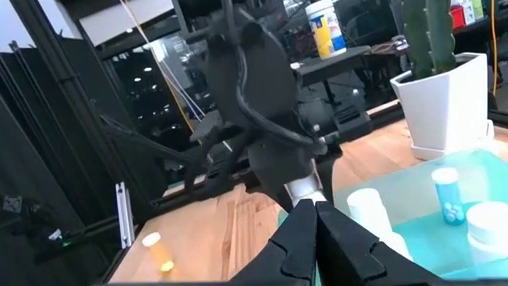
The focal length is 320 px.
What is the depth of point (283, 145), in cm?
27.1
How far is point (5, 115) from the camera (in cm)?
196.7
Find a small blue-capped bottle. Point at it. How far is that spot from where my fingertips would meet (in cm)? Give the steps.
Where the fingertips would meet: pixel (318, 211), depth ≈ 10.9 cm
Small blue-capped bottle: pixel (445, 192), depth ≈ 36.6 cm
Forward = object depth - fingertip depth = 36.6 - 10.9 = 25.7 cm
Right of the fingertips ≈ 16.9 cm
Down from the fingertips ≈ 2.3 cm
Straight-line distance = √(forward² + right² + down²) = √(25.7² + 16.9² + 2.3²) = 30.8 cm
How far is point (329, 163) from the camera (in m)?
0.34
